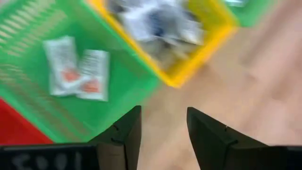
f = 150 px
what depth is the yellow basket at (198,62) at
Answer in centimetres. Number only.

17.4

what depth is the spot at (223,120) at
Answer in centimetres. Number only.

23.0

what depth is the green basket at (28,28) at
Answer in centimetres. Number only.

16.2

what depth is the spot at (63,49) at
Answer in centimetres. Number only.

18.4

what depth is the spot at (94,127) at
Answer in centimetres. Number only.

19.5

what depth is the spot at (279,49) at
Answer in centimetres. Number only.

25.4

